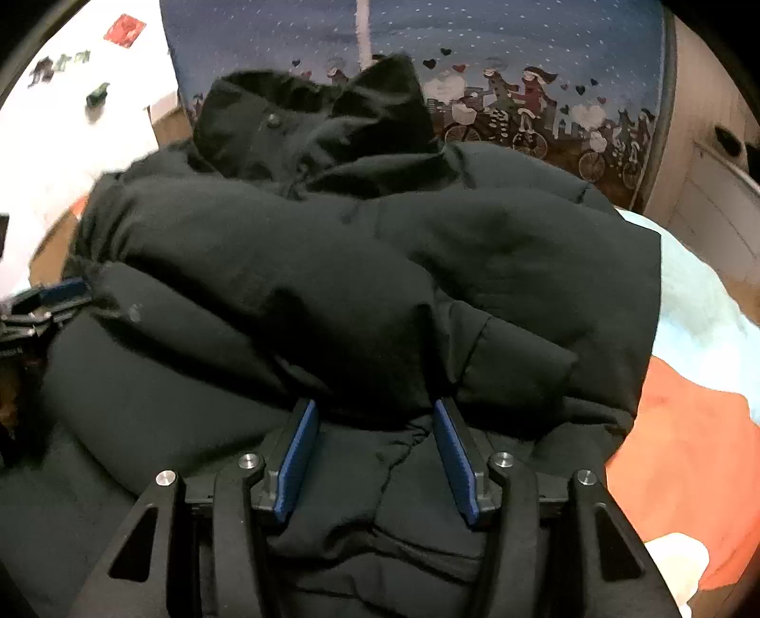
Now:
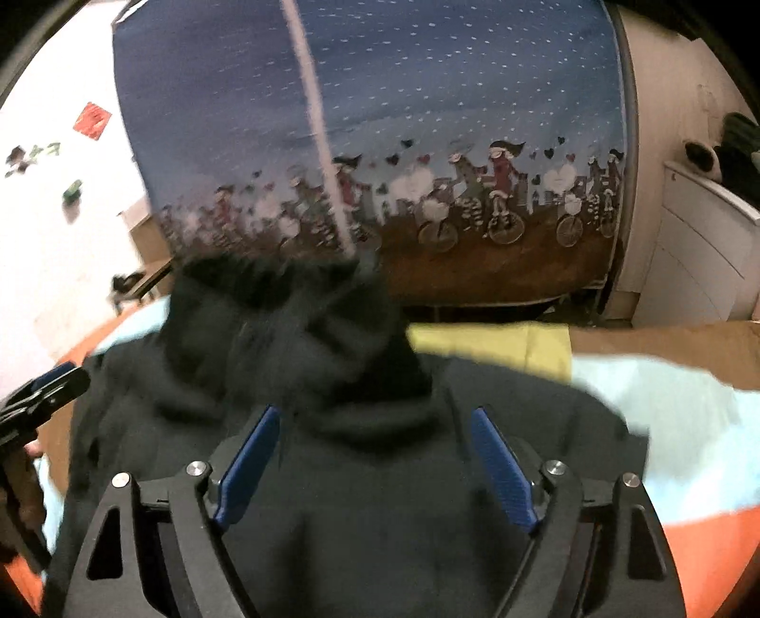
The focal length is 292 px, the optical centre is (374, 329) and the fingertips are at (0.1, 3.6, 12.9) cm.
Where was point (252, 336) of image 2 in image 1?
[279, 122]
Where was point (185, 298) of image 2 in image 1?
[223, 95]
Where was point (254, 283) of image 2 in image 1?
[289, 95]
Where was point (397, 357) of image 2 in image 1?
[415, 132]
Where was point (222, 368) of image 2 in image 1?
[245, 145]
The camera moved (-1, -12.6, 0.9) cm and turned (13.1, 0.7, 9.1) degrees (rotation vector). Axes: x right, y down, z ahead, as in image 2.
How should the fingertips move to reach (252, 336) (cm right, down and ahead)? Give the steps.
In image 1: (279, 122)
Lens distortion: too large to triangulate
Estimated depth: about 23.4 cm
Right of the camera: about -10.5 cm
Down from the camera: about 0.6 cm
From the fingertips = (right, down, depth) - fingertips = (-10.5, 0.6, 23.4) - (0.1, 3.6, 12.9) = (-10.6, -3.0, 10.5) cm
Between the fingers? no
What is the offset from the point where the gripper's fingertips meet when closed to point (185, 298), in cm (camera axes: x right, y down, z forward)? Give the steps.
In image 1: (223, 95)
Lens distortion: too large to triangulate
Estimated depth: about 22.0 cm
Right of the camera: about -16.9 cm
Down from the camera: about -2.8 cm
From the fingertips = (right, down, depth) - fingertips = (-16.9, -2.8, 22.0) - (0.1, 3.6, 12.9) = (-17.0, -6.4, 9.1) cm
Between the fingers? no
